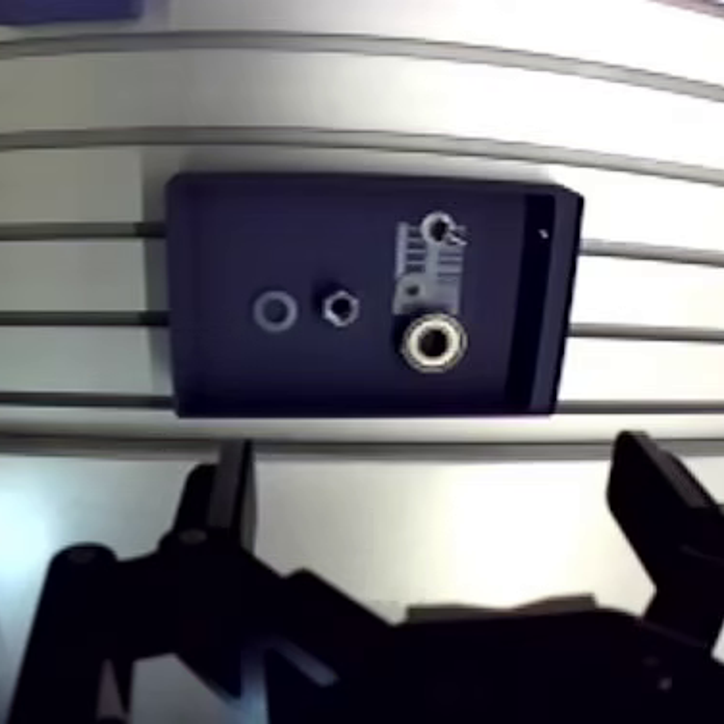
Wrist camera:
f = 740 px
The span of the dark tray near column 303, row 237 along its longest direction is 0.21m.
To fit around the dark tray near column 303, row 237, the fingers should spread 0.13m.
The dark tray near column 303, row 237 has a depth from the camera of 0.38m.
